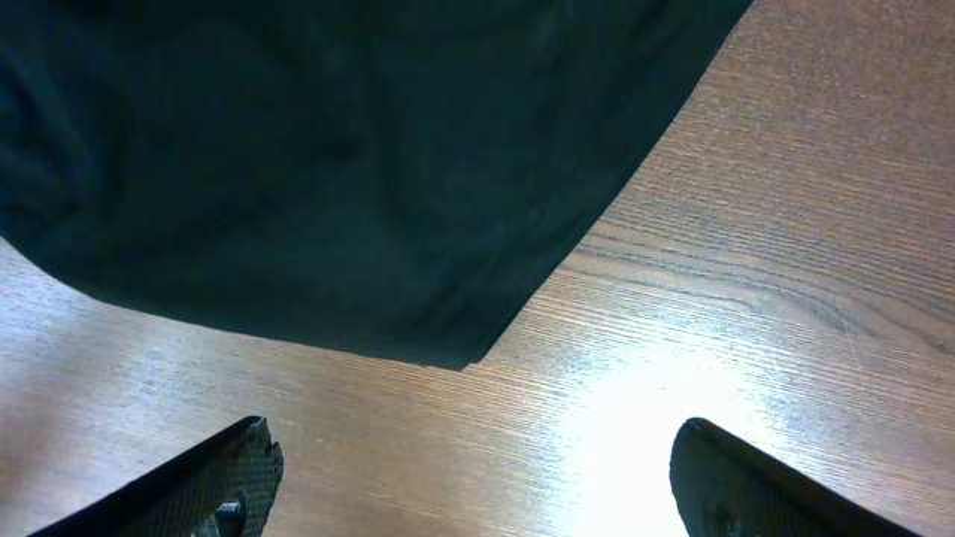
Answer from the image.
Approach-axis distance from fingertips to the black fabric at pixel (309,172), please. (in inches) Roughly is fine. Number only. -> 6
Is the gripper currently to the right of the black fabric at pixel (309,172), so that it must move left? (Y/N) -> Y.
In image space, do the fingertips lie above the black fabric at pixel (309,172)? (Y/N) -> N.
